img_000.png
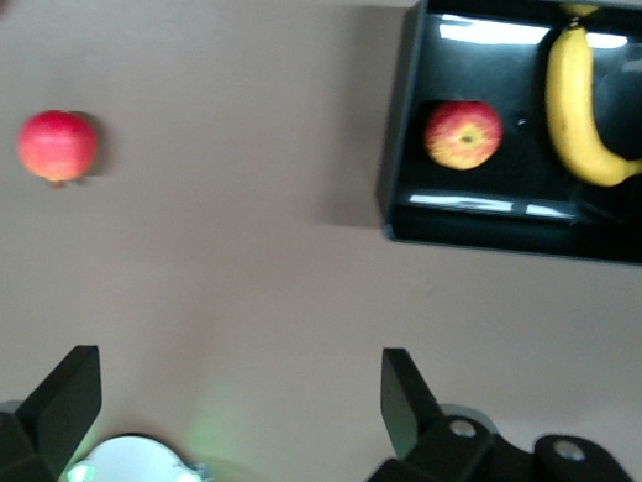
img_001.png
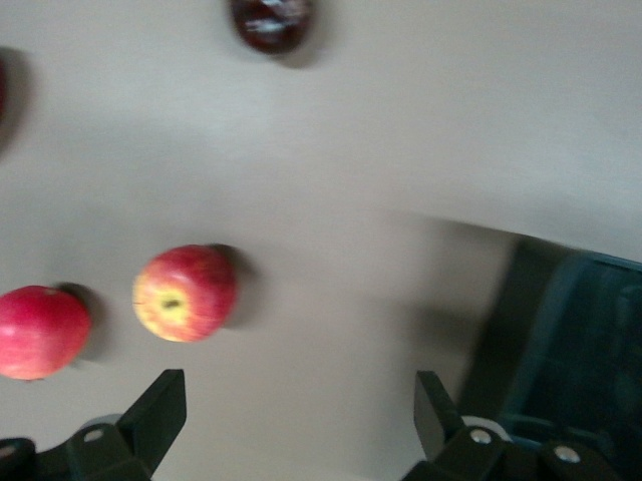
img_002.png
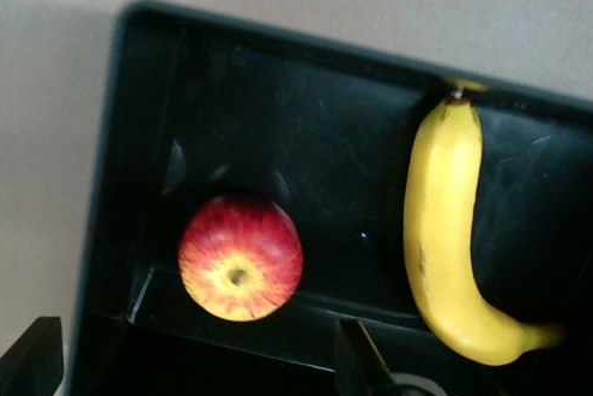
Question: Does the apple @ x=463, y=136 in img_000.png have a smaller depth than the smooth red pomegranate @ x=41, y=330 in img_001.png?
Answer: No

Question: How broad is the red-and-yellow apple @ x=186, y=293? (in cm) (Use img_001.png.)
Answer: 7.6

